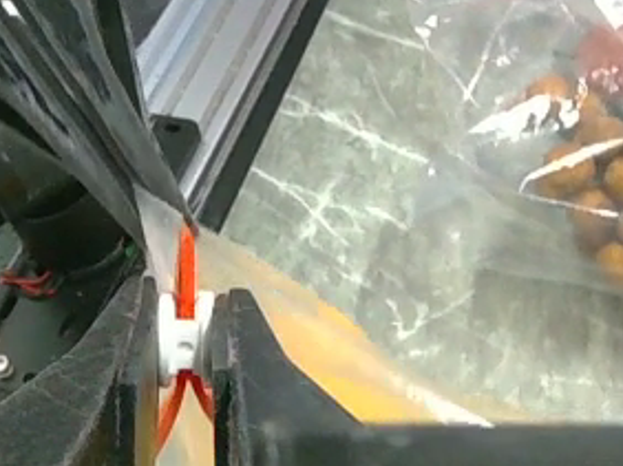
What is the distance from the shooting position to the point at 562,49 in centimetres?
45.4

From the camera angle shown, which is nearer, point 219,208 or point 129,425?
point 129,425

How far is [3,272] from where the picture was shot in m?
0.491

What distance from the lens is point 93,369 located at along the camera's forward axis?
100 mm

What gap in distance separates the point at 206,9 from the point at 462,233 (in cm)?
29.0

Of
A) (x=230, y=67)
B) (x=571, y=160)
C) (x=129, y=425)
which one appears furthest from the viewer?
(x=230, y=67)

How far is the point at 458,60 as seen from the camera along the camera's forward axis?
477mm

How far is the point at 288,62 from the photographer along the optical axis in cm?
57.6

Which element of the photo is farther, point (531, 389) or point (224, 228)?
point (224, 228)

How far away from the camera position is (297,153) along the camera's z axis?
0.527 metres

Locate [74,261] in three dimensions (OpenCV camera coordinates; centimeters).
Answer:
(-13.0, 1.6, 46.5)

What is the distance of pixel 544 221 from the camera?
39.5 centimetres

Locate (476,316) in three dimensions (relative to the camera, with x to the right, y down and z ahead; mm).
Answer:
(81, 42, 447)

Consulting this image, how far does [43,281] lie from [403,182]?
0.211 meters

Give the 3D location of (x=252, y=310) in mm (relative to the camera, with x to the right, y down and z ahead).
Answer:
(-9, 11, 128)

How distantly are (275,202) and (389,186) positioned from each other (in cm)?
6.7

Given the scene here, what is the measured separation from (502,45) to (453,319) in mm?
150

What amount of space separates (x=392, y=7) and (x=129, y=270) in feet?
0.851

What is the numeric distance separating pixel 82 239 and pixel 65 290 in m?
0.039

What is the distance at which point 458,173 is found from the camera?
412 mm

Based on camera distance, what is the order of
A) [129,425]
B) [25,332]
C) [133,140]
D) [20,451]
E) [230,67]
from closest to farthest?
[20,451], [129,425], [133,140], [25,332], [230,67]

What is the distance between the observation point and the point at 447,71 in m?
0.481

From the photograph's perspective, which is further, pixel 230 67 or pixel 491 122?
pixel 230 67
